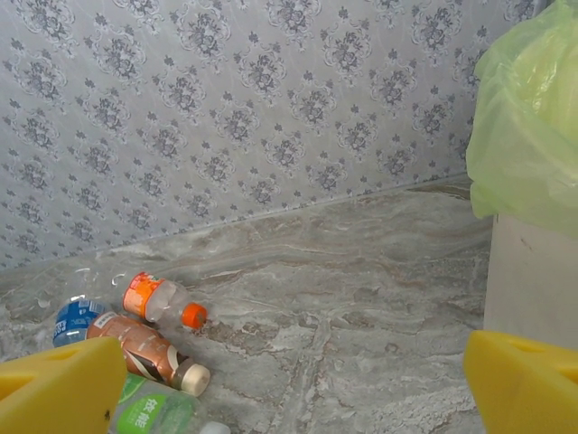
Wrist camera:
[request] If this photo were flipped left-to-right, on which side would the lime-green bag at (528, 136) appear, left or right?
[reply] left
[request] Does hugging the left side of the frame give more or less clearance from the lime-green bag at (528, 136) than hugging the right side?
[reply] more
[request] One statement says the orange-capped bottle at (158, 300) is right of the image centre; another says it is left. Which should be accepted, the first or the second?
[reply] the second
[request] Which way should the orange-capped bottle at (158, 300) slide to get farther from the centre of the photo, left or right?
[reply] left
